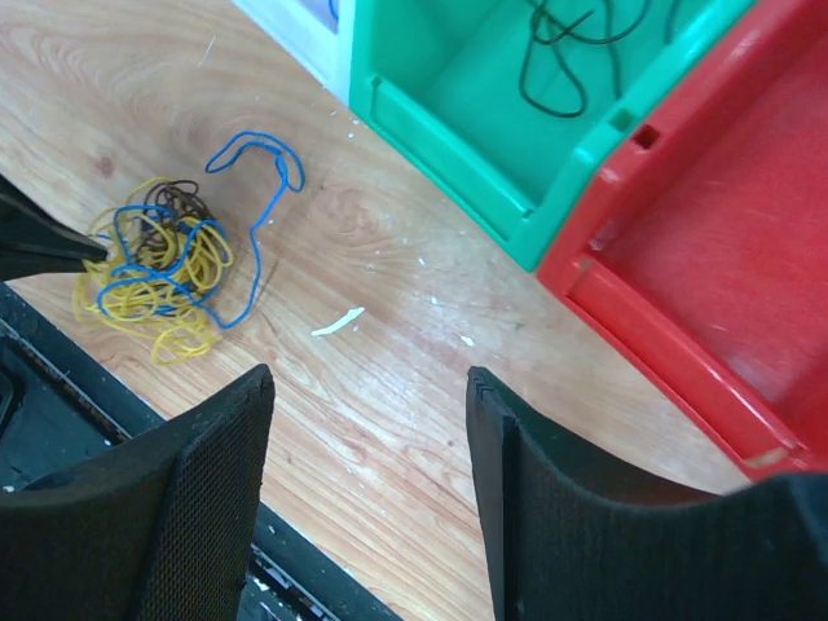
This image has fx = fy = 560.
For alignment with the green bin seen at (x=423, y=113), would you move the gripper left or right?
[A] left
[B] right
[B] right
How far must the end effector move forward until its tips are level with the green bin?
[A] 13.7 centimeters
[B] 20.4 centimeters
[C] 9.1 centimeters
[A] 13.7 centimeters
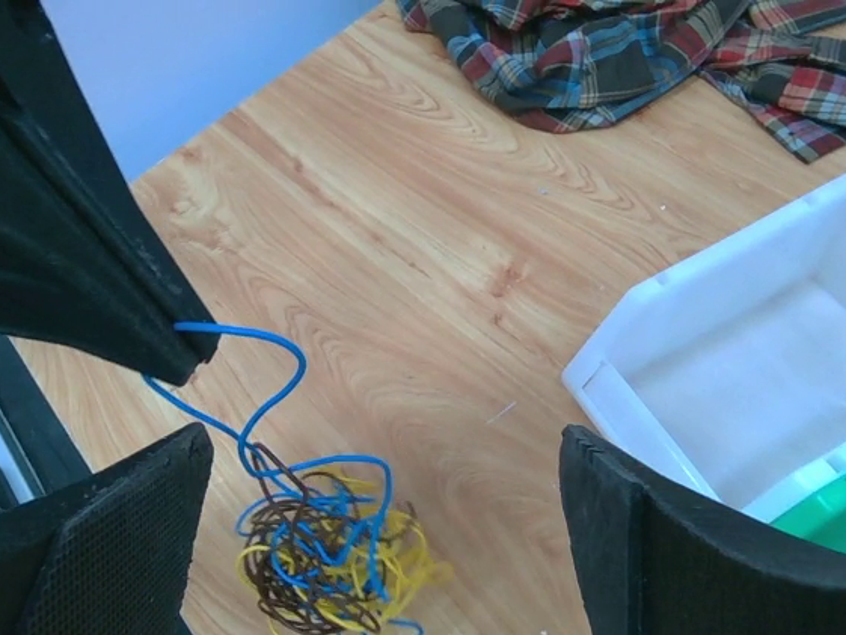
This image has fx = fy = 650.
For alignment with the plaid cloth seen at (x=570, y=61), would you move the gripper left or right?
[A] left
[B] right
[B] right
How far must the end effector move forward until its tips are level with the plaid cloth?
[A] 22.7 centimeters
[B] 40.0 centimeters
[B] 40.0 centimeters
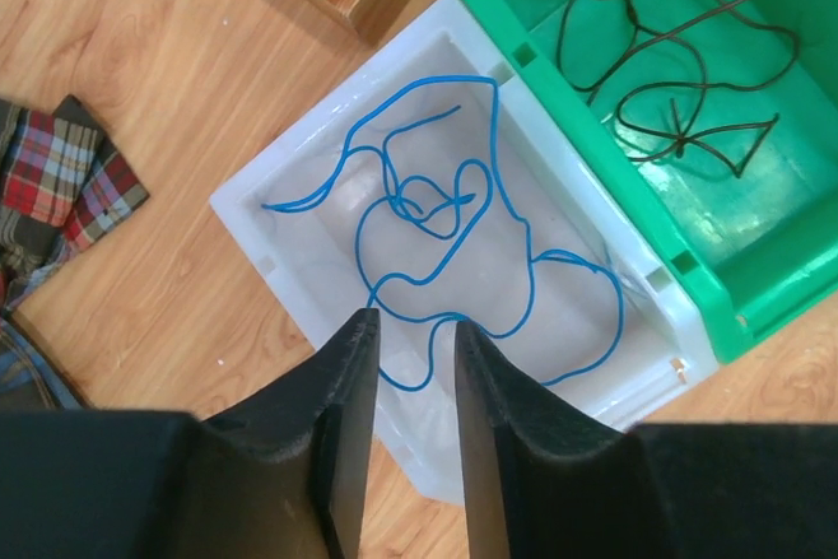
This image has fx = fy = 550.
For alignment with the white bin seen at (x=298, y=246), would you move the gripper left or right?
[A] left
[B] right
[A] left
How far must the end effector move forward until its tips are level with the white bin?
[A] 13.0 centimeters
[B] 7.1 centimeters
[B] 7.1 centimeters
